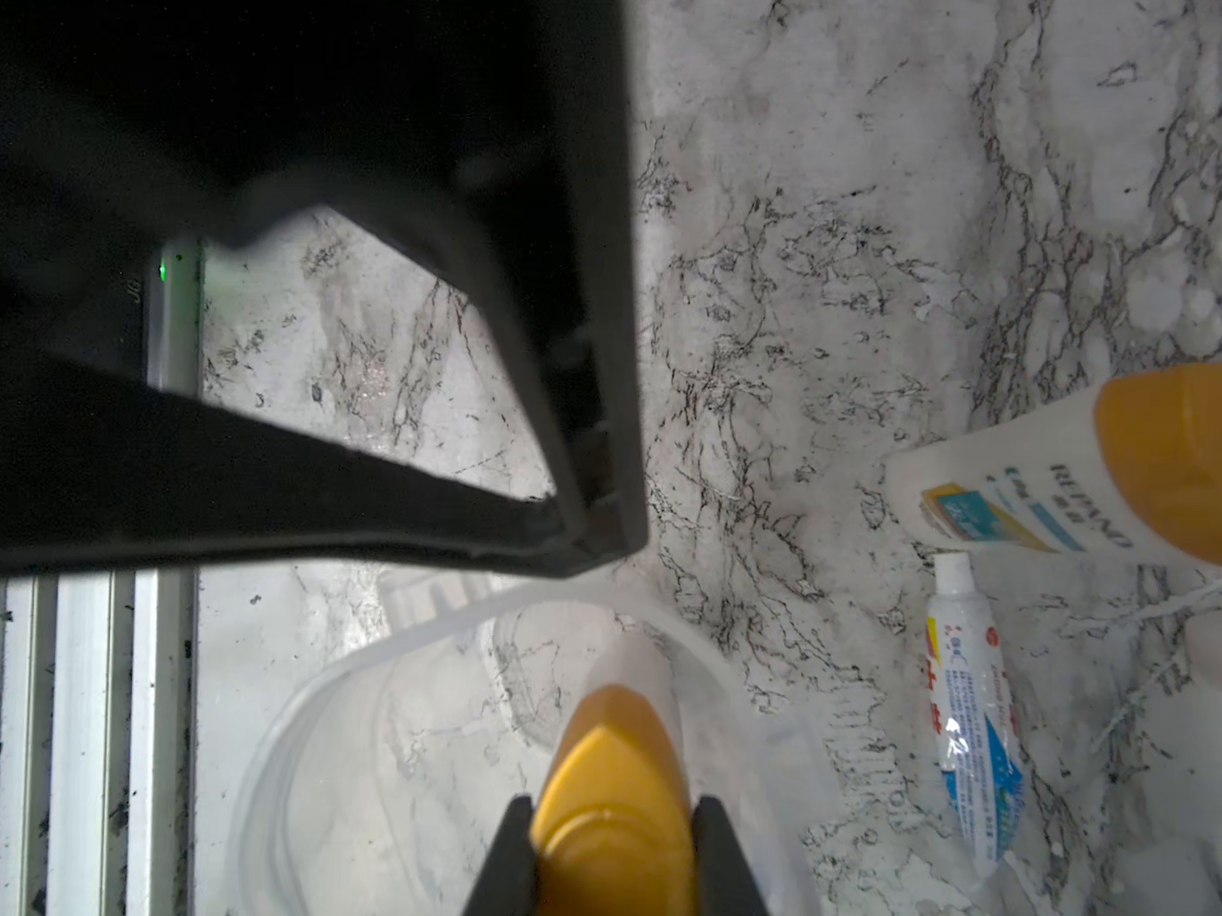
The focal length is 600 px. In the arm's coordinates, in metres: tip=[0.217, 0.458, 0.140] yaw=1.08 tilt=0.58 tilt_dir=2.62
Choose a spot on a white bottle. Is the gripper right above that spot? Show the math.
White bottle: at (609, 868)
Going straight down, the gripper lands at: (619, 838)
Offset right in the picture ≈ -0.002 m
Offset up in the picture ≈ 0.004 m
Picture right, in the arm's axes = (cos(yaw), sin(yaw)) = (cos(1.08), sin(1.08)) = (0.471, 0.882)
Picture up, in the arm's axes = (-sin(yaw), cos(yaw)) = (-0.882, 0.471)
Move = offset right * picture right + offset up * picture up = -0.002 * (0.471, 0.882) + 0.004 * (-0.882, 0.471) = (-0.004, 0.000) m
Goal = tip + move = (0.217, 0.458) + (-0.004, 0.000) = (0.213, 0.458) m
Distance to move = sqrt((-0.004)^2 + 0.000^2) = 0.004 m
Lined up (within 0.02 m)? 0.004 < 0.02, so yes
